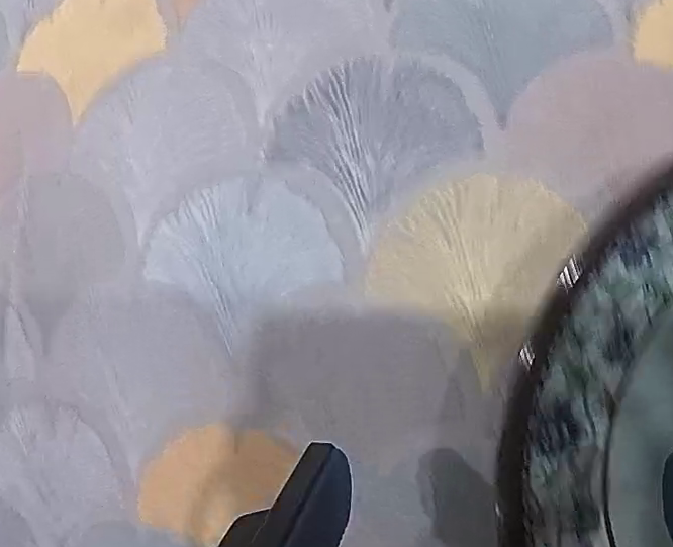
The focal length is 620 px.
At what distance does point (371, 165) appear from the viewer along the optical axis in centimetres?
15.3

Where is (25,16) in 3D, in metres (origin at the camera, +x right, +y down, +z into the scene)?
(-0.112, -0.085, 0.183)

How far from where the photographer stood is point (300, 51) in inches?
6.30

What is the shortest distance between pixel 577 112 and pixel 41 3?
6.89 inches

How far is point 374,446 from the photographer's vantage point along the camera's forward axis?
5.80 inches

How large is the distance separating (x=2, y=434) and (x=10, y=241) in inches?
2.25

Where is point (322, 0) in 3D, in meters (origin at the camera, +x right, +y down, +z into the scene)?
(-0.007, -0.074, 0.160)

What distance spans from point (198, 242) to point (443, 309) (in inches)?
2.59

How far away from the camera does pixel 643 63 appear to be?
14.0cm

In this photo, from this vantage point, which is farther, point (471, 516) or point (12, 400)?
point (12, 400)

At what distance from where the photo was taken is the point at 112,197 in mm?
168

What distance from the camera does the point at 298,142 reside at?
0.517 feet

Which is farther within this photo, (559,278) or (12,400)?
(12,400)

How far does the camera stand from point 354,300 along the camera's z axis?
151 millimetres

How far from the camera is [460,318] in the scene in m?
0.145

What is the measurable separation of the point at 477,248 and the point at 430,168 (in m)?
0.023

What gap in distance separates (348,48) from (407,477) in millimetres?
110

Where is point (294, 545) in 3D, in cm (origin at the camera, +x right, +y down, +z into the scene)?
(-0.8, 4.1, 9.1)

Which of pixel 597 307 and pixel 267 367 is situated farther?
pixel 267 367

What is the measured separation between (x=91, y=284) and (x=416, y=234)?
92 millimetres

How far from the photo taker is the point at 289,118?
15.9 centimetres
